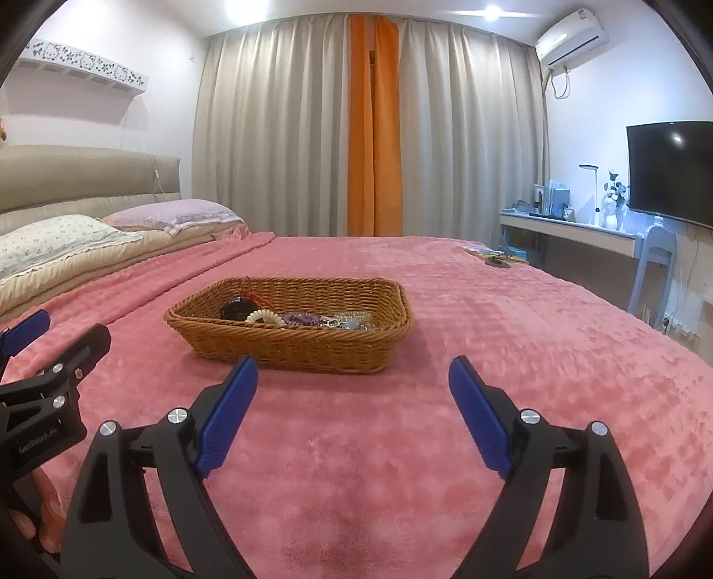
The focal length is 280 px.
camera to pixel [280, 290] distance pls
Measure in inches. Digits only.

16.7

Compute the norm of the vector from pixel [279, 122] to pixel [165, 305]. Measure in inches. Digits only.

76.7

depth from camera for pixel [165, 305]
Measure in inches. Digits only.

18.1

Compare the depth of pixel [365, 260] and pixel [197, 193]. Which is farther?

pixel [197, 193]

How far off is pixel [219, 181] from whoever took this picture (inches)? Digits only.

79.2

Find the depth of pixel [279, 122]. Measure in inches. Digits only.

72.3

Depth to pixel [559, 312], please. Measure in inches. Digits only.

16.9

